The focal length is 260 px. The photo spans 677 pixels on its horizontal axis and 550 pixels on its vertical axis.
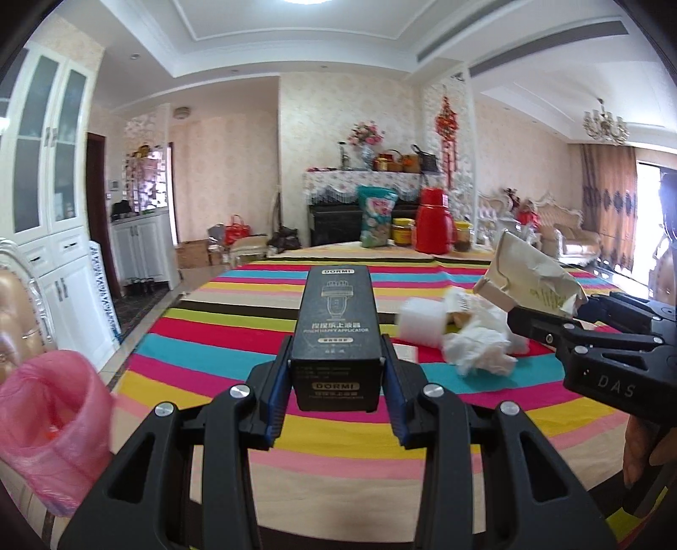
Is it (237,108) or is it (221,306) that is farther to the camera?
(237,108)

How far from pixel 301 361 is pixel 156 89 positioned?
3541 millimetres

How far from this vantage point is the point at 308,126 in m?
2.57

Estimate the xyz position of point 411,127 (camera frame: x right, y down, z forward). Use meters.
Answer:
(0.925, -1.872, 2.767)

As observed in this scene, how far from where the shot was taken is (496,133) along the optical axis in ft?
9.85

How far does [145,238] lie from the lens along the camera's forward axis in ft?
8.29

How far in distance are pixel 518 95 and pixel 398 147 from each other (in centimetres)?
231.5

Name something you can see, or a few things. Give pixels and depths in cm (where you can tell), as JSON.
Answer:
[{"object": "chandelier", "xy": [605, 125]}, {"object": "white cabinet", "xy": [46, 169]}, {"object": "striped tablecloth", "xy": [338, 440], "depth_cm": 20.8}, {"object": "sofa", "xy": [571, 228]}]

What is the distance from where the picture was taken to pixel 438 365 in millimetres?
310

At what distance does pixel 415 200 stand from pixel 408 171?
0.34m

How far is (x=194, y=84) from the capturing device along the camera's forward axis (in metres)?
2.08

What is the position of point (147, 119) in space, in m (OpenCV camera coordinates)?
(-2.541, -2.121, 2.282)

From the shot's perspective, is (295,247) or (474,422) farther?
(295,247)

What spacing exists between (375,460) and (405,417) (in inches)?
6.35

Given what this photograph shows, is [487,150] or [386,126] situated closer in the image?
[386,126]

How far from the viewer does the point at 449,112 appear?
7.344ft

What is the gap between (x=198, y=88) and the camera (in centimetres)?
218.8

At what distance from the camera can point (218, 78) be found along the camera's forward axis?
211.9cm
